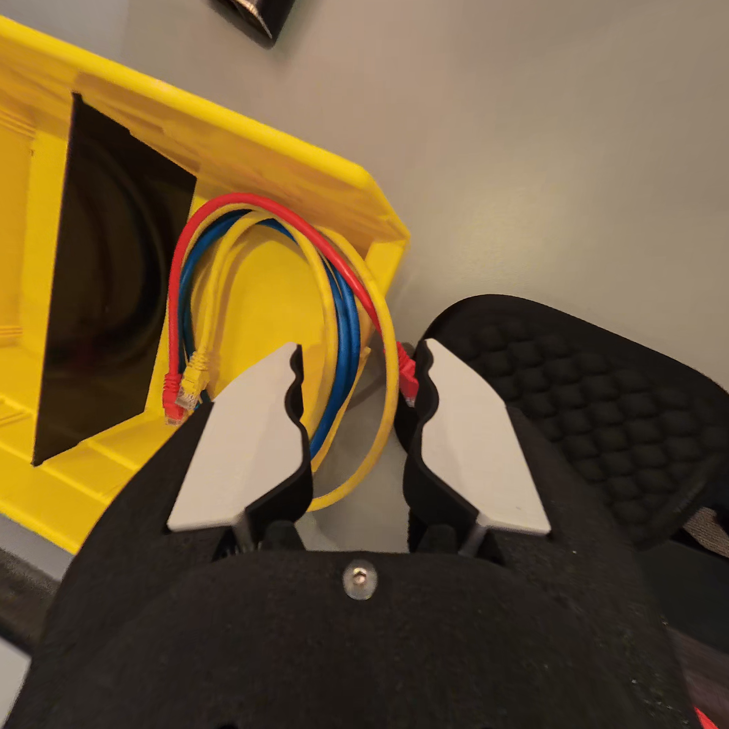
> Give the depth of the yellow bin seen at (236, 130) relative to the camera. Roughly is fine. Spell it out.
ten centimetres
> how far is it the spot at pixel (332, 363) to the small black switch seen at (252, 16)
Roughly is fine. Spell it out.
nineteen centimetres
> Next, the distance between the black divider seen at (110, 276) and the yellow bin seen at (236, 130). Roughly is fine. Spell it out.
thirteen centimetres
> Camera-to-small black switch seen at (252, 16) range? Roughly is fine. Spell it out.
sixteen centimetres
